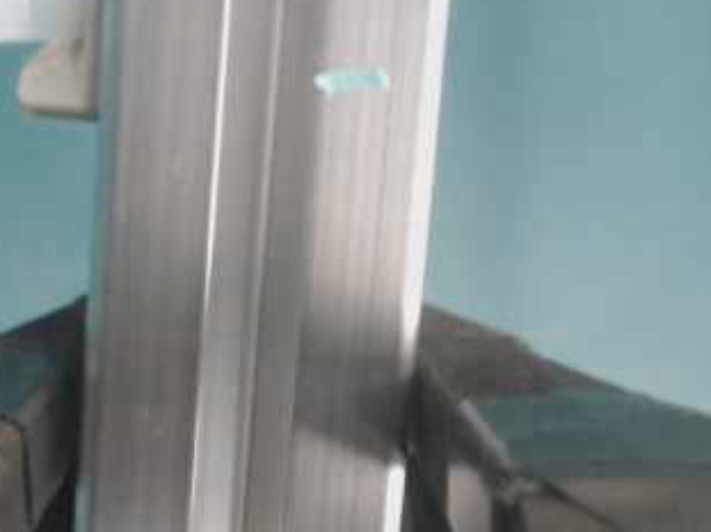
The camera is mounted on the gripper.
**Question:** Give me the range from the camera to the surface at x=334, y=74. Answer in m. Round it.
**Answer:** About 0.12 m from the camera.

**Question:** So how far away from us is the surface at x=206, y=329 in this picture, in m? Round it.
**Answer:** Around 0.12 m.

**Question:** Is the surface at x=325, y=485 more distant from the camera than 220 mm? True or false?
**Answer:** false

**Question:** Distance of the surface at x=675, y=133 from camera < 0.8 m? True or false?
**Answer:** true

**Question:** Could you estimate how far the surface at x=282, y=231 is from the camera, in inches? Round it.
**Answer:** 5 in, roughly.

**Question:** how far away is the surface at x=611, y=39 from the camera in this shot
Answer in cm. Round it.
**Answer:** About 43 cm from the camera.

